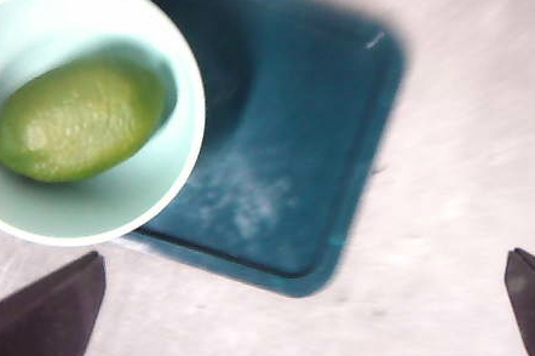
**sideways + vertical offset from gripper axis to the teal bowl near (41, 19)
Use a full sentence.**
Lining up the fingers on the teal bowl means moving them 12.3cm left and 3.0cm up.

**How far to the left or right of where the gripper is pointing is the dark tray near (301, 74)? Use a full sentence.**
Seen from the wrist camera, the dark tray is offset from the fingertips by 0.2cm left.

**How far past the fingertips, in the pointing direction, is the teal bowl? Use a full sentence.**
The gripper's remaining advance to be level with the teal bowl is 15.3cm.

**Estimate how much forward motion is left before the fingertips draw even with the dark tray. Use a full sentence.**
The axial distance from the jaws to the dark tray is 19.2cm.

